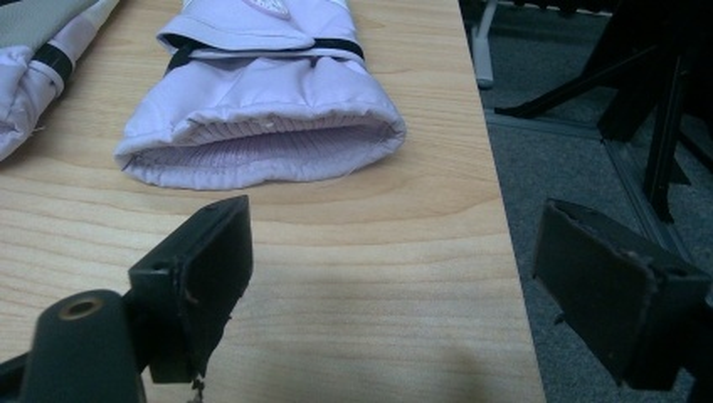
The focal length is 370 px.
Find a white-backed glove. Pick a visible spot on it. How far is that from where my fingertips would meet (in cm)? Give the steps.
Where the fingertips would meet: pixel (384, 222), depth: about 11.2 cm
White-backed glove: pixel (268, 108), depth: about 14.0 cm
Forward = object depth - fingertip depth = 14.0 - 11.2 = 2.8 cm
Right of the fingertips: about -4.2 cm
Down from the fingertips: about -4.2 cm
Total distance = sqrt(forward^2 + right^2 + down^2) = sqrt(2.8^2 + (-4.2)^2 + (-4.2)^2) = 6.6 cm
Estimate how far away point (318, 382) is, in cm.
10.9
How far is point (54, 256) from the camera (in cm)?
13.2
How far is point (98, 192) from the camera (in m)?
0.153
